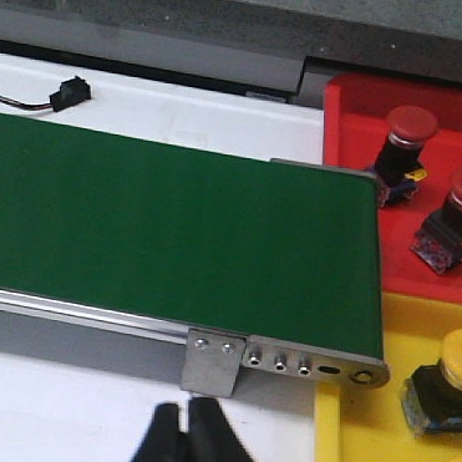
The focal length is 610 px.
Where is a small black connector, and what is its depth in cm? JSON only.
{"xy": [76, 90], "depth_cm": 56.1}
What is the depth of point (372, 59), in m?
0.54
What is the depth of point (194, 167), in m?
0.42
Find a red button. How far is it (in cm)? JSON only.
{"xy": [414, 123], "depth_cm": 46.0}
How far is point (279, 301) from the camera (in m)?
0.36
